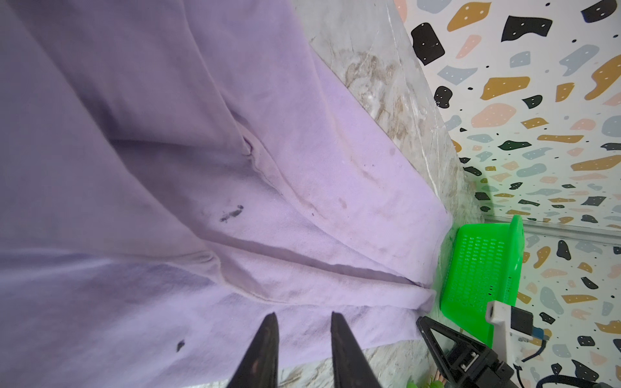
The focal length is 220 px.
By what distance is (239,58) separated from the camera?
0.13 meters

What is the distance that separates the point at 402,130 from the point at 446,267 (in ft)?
1.12

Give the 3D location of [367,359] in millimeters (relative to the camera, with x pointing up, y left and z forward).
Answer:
(-190, -80, 285)

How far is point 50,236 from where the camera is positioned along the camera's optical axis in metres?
0.09

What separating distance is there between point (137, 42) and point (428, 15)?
306 millimetres

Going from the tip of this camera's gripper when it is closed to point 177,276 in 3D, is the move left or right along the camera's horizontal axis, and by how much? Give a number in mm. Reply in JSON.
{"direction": "left", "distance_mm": 73}

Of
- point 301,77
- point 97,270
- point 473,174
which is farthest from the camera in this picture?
point 473,174

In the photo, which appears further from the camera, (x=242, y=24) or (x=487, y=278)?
(x=487, y=278)

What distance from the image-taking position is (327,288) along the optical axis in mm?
206

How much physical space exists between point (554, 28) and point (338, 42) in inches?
9.61

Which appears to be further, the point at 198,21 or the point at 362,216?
the point at 362,216

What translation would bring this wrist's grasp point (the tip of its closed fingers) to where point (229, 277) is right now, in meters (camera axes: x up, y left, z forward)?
(0.005, 0.050, 0.049)

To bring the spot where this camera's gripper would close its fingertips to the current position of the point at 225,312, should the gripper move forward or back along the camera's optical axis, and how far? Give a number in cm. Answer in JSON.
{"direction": "forward", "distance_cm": 5.3}

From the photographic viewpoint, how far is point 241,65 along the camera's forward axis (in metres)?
0.14

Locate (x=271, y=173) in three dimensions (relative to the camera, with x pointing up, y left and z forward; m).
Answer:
(0.020, 0.025, 0.156)

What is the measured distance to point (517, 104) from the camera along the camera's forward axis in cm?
32.6

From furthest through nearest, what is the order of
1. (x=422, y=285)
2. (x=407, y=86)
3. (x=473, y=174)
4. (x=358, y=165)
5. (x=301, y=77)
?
(x=473, y=174) → (x=422, y=285) → (x=407, y=86) → (x=358, y=165) → (x=301, y=77)

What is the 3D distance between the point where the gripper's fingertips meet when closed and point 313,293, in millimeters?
106

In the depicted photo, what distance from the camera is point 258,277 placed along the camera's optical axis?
0.16m

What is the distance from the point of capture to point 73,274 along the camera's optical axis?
9.8 cm

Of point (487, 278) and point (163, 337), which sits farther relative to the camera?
point (487, 278)

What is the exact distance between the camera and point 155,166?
0.11m

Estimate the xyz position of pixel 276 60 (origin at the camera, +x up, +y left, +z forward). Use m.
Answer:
(0.092, 0.021, 0.150)

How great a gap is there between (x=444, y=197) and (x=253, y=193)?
39.9cm

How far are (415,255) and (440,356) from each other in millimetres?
130

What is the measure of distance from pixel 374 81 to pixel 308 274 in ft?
0.63

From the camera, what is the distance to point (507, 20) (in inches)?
9.39
